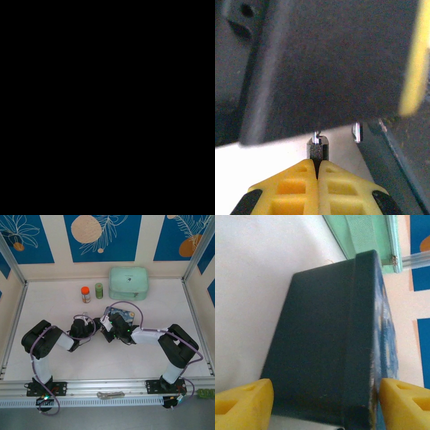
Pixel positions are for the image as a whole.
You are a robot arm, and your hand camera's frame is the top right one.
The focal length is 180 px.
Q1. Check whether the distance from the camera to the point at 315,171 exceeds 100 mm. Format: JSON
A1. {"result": false}

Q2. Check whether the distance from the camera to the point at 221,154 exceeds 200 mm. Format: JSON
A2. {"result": false}

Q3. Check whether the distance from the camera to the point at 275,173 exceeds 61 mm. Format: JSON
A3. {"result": true}

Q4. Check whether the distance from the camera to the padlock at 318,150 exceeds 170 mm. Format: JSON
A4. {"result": false}

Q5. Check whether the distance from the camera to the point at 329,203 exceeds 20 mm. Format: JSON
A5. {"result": true}

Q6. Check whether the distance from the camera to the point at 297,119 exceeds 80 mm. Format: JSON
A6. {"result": false}

